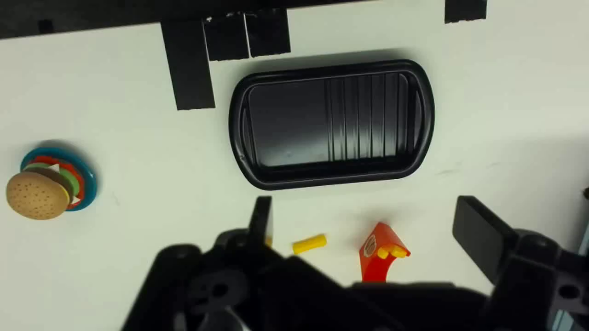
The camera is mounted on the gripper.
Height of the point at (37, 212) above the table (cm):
6.3
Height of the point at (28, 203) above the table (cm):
6.5
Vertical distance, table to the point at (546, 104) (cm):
0.0
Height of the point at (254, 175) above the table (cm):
2.6
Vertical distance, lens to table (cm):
44.3
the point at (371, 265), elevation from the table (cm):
5.2
